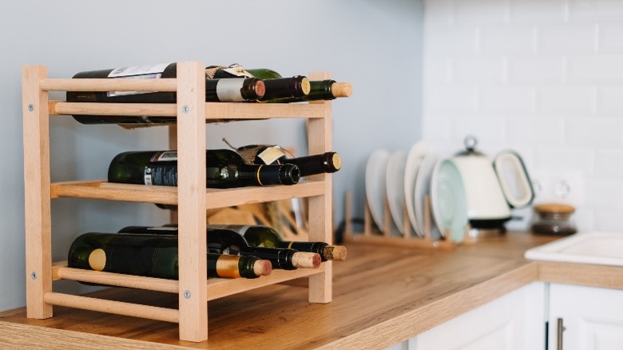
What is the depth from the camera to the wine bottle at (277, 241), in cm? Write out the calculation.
Edge pixels: (208, 225), (347, 254)
Physical size across the line of sight ≈ 22.0 cm
Size in the image = √((347 − 208)² + (254 − 225)²) = 142 px
Focal length ≈ 800 px
Depth = focal length × physical size / size in the image = 800 × 22.0 / 142 = 123.9 cm
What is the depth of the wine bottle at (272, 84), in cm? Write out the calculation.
Edge pixels: (205, 74), (310, 91)
Physical size across the line of sight ≈ 13.9 cm
Size in the image = √((310 − 205)² + (91 − 74)²) = 106 px
Depth = focal length × physical size / size in the image = 800 × 13.9 / 106 = 104.9 cm
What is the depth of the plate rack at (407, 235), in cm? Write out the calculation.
Edge pixels: (344, 218), (469, 226)
Physical size across the line of sight ≈ 31.1 cm
Size in the image = √((469 − 344)² + (226 − 218)²) = 125 px
Depth = focal length × physical size / size in the image = 800 × 31.1 / 125 = 199.0 cm
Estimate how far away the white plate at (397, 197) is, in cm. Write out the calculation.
Edge pixels: (402, 150), (398, 231)
Physical size across the line of sight ≈ 20.3 cm
Size in the image = √((402 − 398)² + (231 − 150)²) = 81 px
Depth = focal length × physical size / size in the image = 800 × 20.3 / 81 = 200.5 cm
